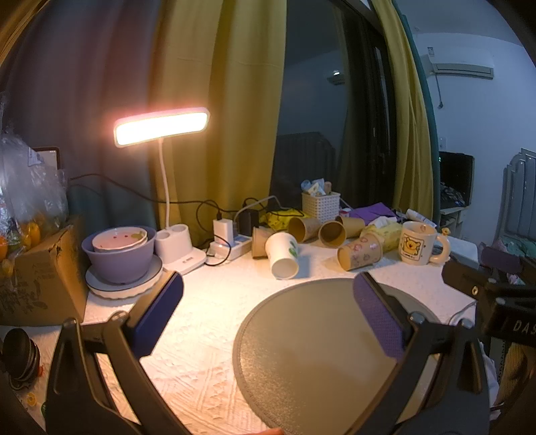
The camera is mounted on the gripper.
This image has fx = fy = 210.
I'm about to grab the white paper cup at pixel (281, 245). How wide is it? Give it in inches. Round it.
2
